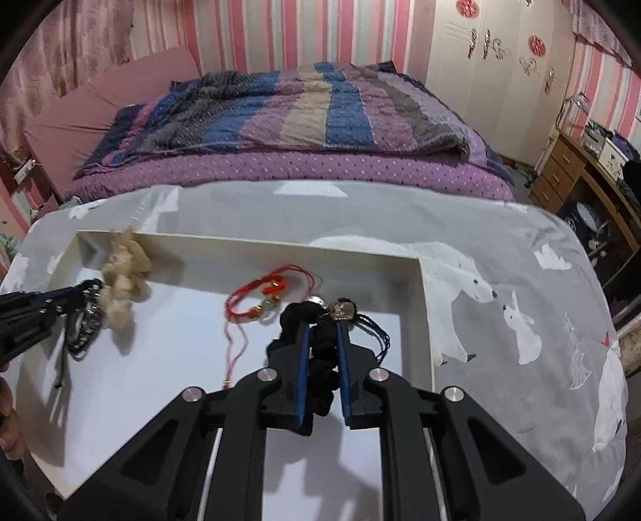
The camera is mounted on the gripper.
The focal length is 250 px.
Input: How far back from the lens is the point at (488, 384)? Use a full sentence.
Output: The distance between the lens and the point at (488, 384) is 12.8 cm.
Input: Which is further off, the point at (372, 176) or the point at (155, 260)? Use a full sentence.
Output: Depth comparison of the point at (372, 176) and the point at (155, 260): the farther is the point at (372, 176).
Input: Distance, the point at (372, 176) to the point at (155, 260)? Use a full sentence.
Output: The estimated distance from the point at (155, 260) to the point at (372, 176) is 69.4 cm.
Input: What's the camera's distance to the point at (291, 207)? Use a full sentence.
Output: The distance between the lens and the point at (291, 207) is 22.2 cm.
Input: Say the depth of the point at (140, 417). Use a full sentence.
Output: The point at (140, 417) lies at roughly 10.9 cm from the camera.
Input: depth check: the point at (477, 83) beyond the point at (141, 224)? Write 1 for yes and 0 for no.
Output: 1
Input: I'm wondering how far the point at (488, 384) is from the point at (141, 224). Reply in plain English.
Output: Straight-line distance, the point at (141, 224) to the point at (488, 384): 34.5 cm.
